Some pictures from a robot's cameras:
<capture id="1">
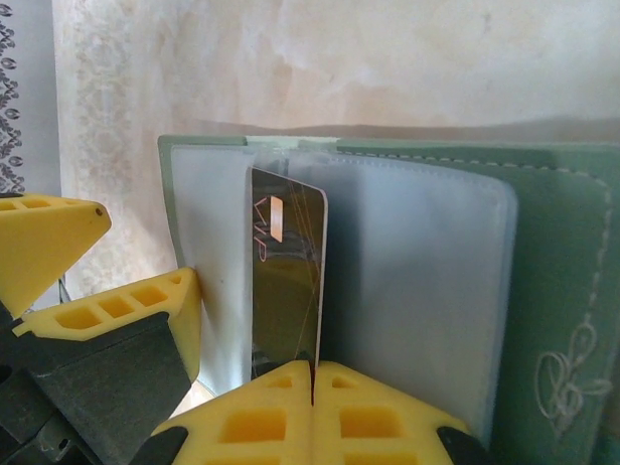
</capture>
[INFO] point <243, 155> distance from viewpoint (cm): 12.0
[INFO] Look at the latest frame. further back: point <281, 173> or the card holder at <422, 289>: point <281, 173>
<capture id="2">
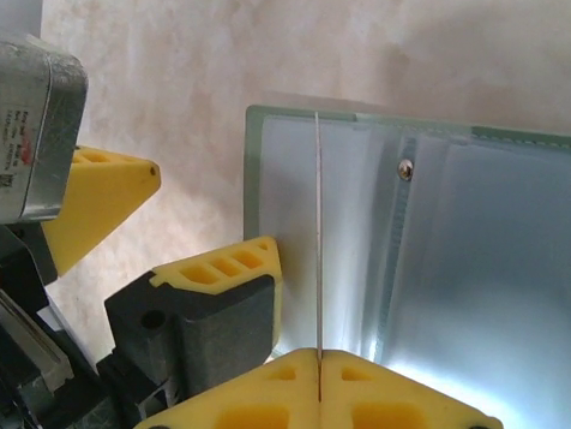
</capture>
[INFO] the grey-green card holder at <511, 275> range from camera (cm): 12.3
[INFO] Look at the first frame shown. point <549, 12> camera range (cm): 6.1
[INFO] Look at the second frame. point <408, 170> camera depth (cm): 14.9
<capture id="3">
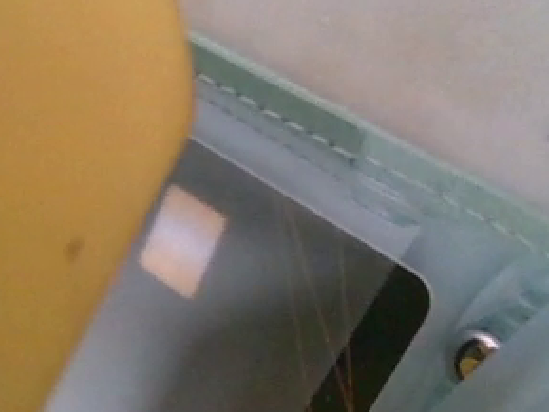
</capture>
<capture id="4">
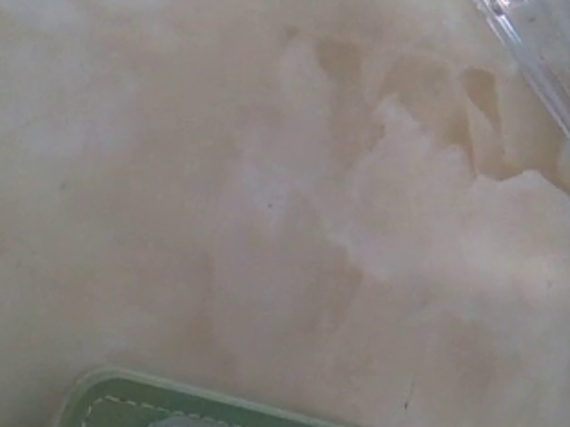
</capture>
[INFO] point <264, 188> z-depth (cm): 11.4
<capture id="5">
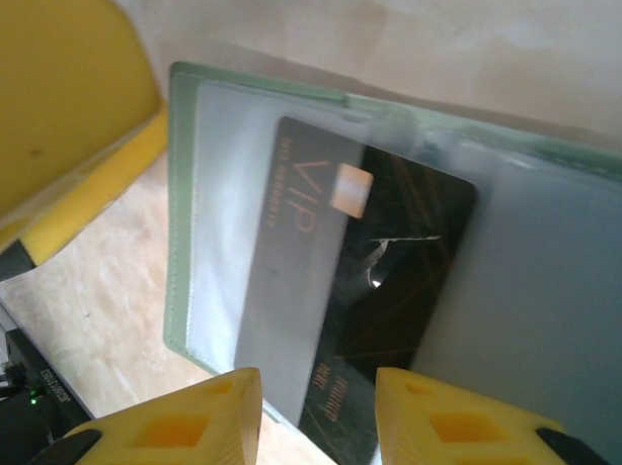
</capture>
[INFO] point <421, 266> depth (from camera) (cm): 8.8
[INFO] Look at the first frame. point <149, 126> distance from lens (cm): 21.3
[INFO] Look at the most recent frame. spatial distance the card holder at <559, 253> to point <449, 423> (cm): 3.8
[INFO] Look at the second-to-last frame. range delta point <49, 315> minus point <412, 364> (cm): -4.4
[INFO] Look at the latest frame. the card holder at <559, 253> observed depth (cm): 7.5
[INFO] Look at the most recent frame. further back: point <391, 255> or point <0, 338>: point <0, 338>
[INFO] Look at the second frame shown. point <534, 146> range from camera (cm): 11.9
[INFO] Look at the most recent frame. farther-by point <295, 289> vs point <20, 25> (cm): 7.3
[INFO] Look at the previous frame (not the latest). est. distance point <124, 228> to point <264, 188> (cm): 2.4
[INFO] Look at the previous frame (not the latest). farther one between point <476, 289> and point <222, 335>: point <476, 289>
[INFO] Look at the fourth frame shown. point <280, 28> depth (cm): 11.2
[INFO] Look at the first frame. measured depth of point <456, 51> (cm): 7.3
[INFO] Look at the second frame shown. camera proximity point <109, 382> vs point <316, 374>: point <316, 374>
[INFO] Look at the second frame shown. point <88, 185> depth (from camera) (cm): 20.4
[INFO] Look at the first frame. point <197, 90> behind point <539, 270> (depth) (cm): 10.0
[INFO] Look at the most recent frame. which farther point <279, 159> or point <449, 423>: point <279, 159>
